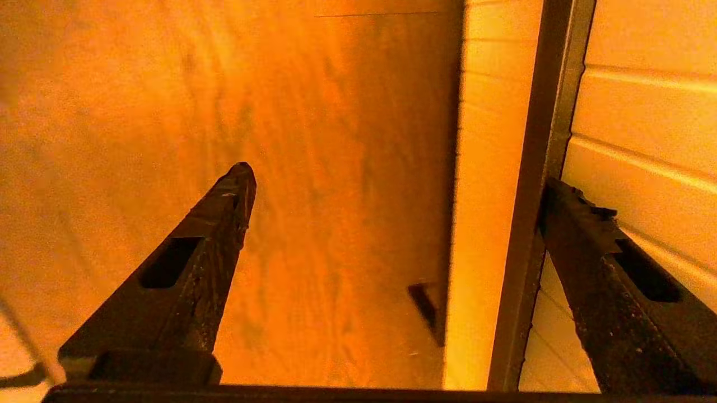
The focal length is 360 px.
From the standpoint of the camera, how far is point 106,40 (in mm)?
297

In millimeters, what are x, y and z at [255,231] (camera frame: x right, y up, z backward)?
(-122, -31, -414)

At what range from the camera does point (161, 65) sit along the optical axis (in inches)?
12.34

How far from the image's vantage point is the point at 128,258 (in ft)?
1.261

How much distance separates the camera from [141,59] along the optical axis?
30.9cm

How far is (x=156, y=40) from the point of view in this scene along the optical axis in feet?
1.000

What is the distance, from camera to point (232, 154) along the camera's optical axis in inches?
14.08

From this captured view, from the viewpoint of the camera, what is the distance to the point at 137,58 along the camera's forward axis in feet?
1.010

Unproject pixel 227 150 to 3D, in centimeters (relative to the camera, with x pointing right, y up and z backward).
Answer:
(-13.2, 5.2, -35.5)

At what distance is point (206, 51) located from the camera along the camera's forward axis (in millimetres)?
318

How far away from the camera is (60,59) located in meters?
0.296

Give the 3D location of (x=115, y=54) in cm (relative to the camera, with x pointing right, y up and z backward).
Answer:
(-20.7, 12.6, -30.3)
